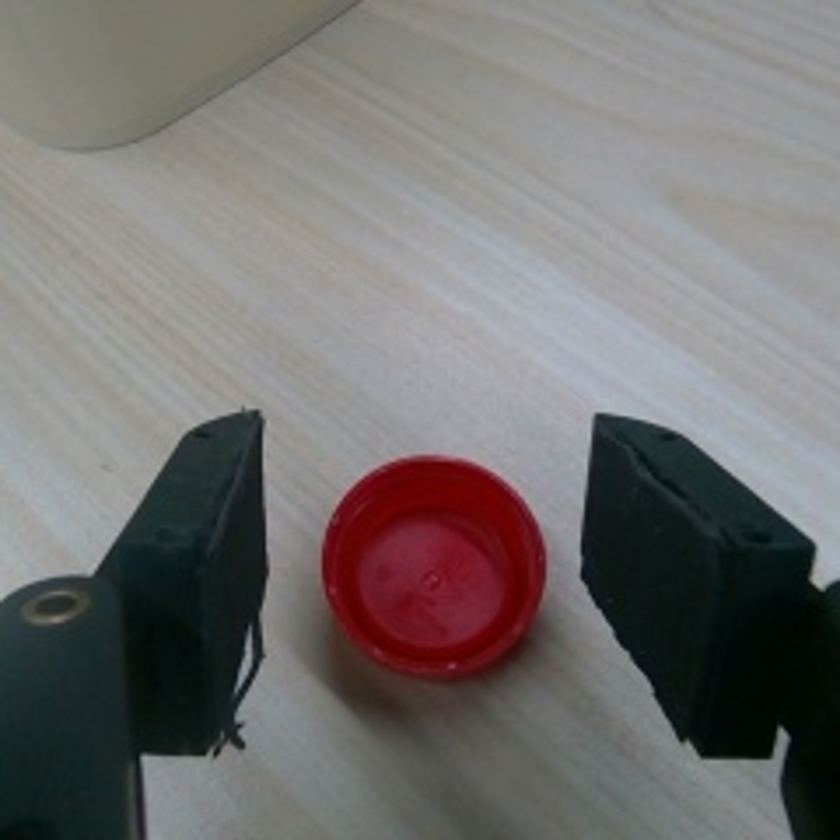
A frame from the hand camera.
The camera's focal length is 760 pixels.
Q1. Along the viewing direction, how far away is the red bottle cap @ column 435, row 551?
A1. 12.1 centimeters

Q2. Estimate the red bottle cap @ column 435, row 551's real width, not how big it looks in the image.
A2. 3.3 centimeters

